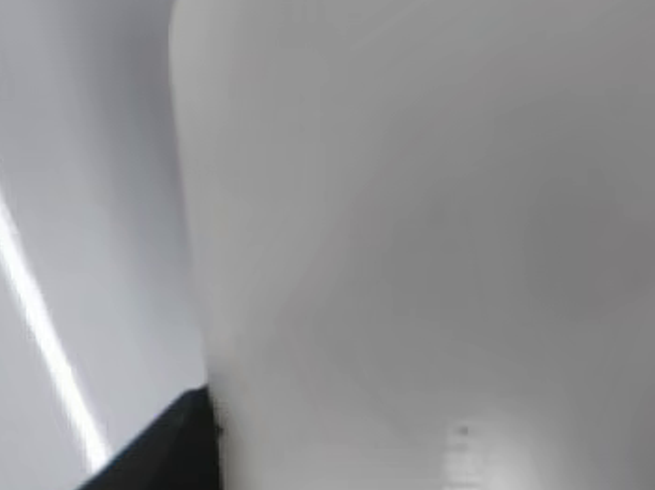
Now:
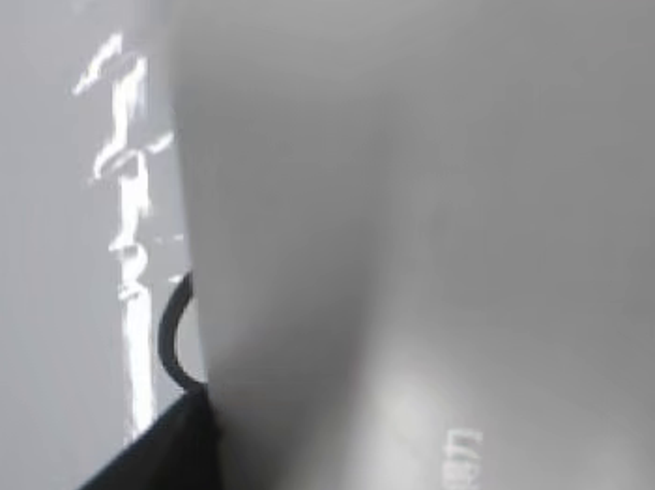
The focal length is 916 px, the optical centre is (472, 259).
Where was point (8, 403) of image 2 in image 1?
out of view
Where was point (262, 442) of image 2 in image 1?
moved
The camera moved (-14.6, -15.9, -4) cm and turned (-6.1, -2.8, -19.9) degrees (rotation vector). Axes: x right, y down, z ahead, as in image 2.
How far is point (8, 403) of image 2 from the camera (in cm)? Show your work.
In image 1: out of view, so can't triangulate
Estimated depth: about 18.6 cm
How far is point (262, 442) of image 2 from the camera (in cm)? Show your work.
In image 1: it moved, so can't triangulate
Estimated depth: about 11.6 cm
